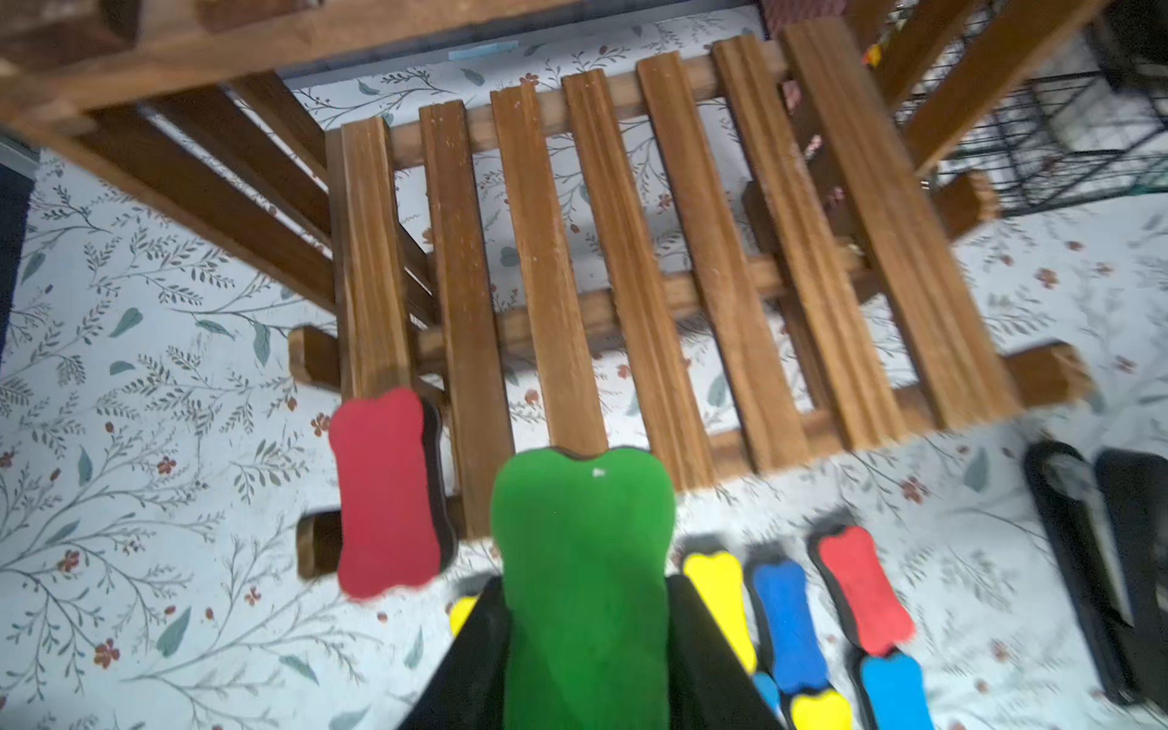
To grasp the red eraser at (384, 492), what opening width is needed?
3.7 centimeters
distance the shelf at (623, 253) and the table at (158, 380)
41.7 centimeters
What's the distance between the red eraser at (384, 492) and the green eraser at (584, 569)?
9.8 centimeters
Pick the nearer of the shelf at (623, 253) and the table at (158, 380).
the shelf
